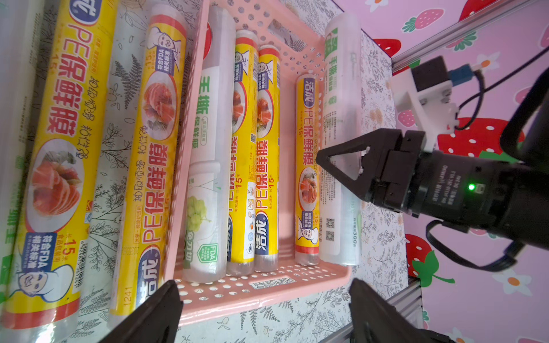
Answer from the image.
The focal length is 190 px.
Tell me the gap between the fingertips and the basket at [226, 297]. 113 millimetres.
